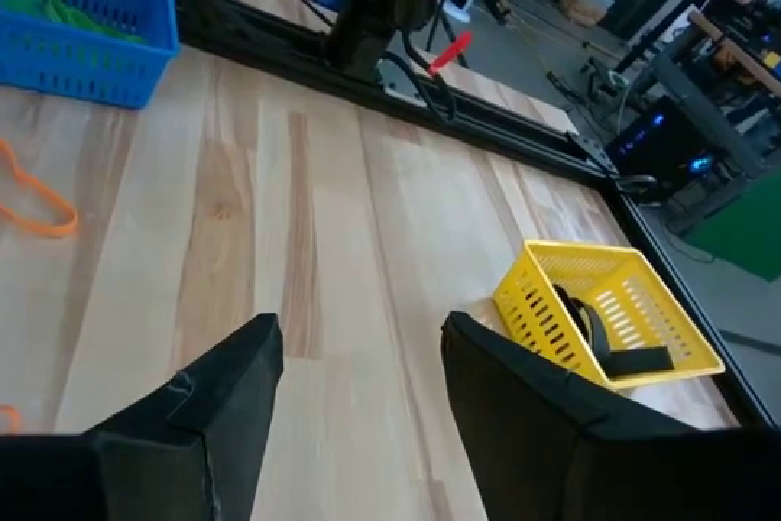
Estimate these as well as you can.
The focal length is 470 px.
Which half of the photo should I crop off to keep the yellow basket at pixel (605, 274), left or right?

left

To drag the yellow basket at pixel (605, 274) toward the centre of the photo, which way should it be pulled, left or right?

left

